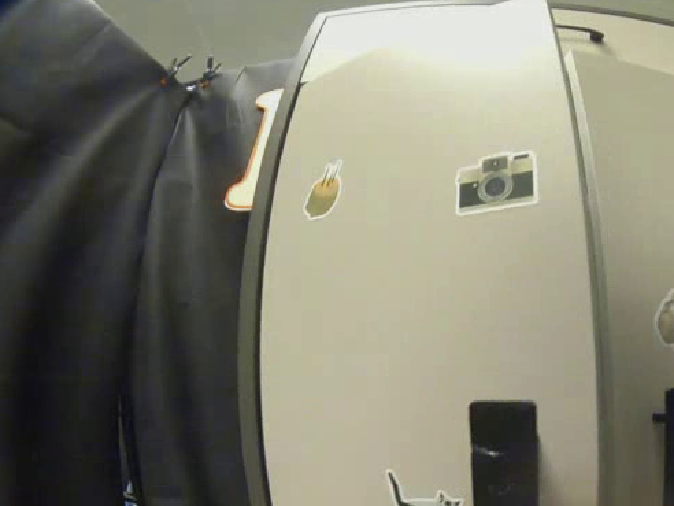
How much distance separates the camera from pixel (233, 61)? Use a full sentence.

Pixel (233, 61) appears at a camera distance of 42.0 in.

Work out how far pixel (225, 413) is from the camera's viewpoint. Use a full sentence.

Relative to the camera, pixel (225, 413) sits at a depth of 27.4 in.

Work out whether pixel (323, 33) or pixel (210, 480) is the more distant one. Use a full sentence.

From the camera's viewpoint, the farther of pixel (323, 33) and pixel (210, 480) is pixel (210, 480).

